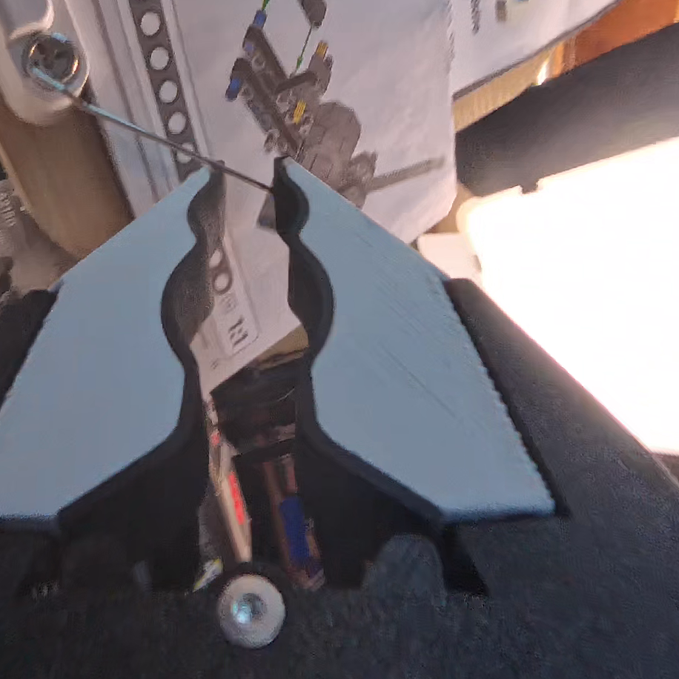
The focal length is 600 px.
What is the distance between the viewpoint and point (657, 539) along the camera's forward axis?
72 millimetres

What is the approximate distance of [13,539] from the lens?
6.2 centimetres

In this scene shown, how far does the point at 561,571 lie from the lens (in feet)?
0.222

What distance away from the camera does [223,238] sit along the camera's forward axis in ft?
0.554

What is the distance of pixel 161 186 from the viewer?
14.5cm
